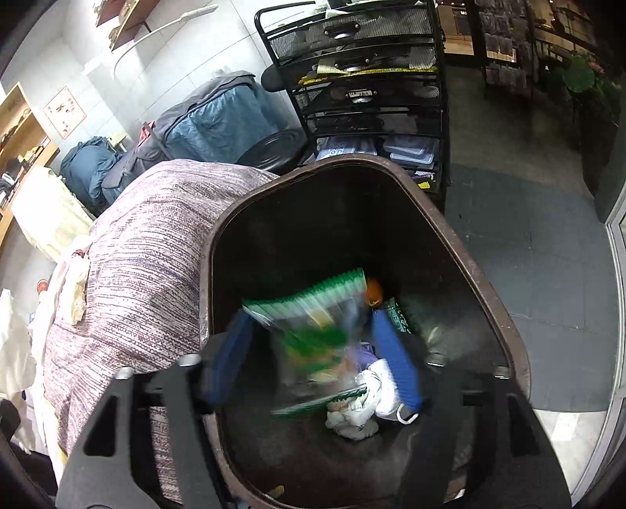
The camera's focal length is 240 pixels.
Tell me the distance from the camera to pixel [141, 287]. Report lengths in centimeters. Leave out the unit.
16.5
what's the real distance the bin at [488, 297] to pixel [423, 185]
Report lengths in centimeters. Leave out the unit.
39.7
Say how much deeper pixel [312, 168] sits than the bin at [488, 297]. Report lengths in centimeters. Leave out the unit.
12.2
